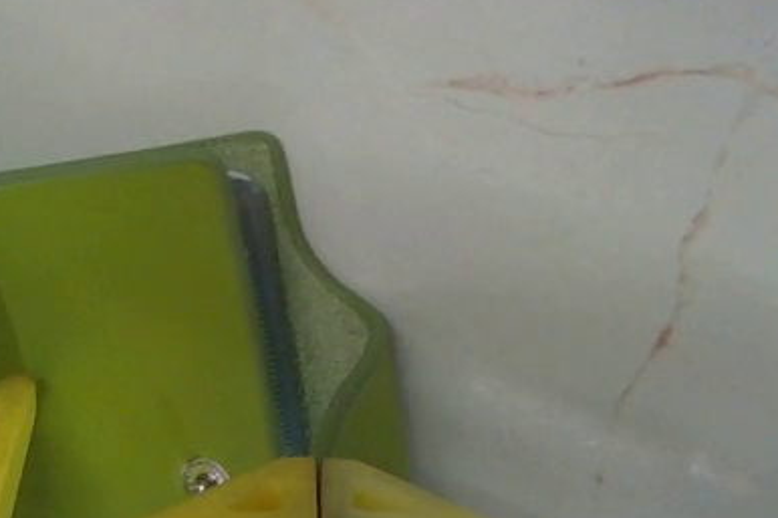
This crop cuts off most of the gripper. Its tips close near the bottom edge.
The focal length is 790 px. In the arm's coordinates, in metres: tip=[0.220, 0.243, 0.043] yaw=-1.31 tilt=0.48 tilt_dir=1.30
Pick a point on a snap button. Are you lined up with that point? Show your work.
Snap button: at (198, 474)
Where the gripper would land: (381, 418)
Error right in the image ≈ -0.027 m
Error up in the image ≈ -0.013 m
Image right, in the arm's axes = (cos(yaw), sin(yaw)) = (cos(-1.31), sin(-1.31)) = (0.258, -0.966)
Image up, in the arm's axes = (-sin(yaw), cos(yaw)) = (0.966, 0.258)
Move = error right · image right + error up · image up = -0.027 · (0.258, -0.966) + (-0.013) · (0.966, 0.258) = (-0.020, 0.023) m
New position = tip + move = (0.220, 0.243) + (-0.020, 0.023) = (0.200, 0.266) m
Length of the move = √((-0.020)² + 0.023²) = 0.030 m
Lined up (within 0.02 m)? 0.030 ≥ 0.02, so no
